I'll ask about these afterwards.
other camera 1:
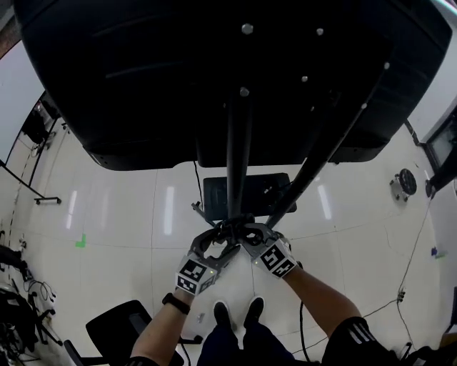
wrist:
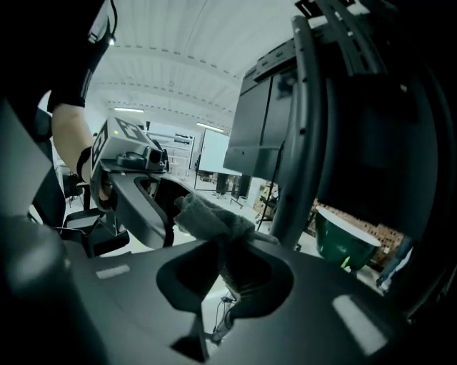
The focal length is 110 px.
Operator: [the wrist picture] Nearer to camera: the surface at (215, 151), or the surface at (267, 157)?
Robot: surface at (267, 157)
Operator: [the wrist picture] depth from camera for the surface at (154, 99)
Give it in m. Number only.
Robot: 2.759
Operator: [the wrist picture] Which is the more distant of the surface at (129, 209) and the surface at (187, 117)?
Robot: surface at (187, 117)
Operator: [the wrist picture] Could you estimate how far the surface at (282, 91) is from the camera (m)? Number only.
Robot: 0.297
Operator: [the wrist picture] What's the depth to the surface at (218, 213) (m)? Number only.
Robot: 0.101
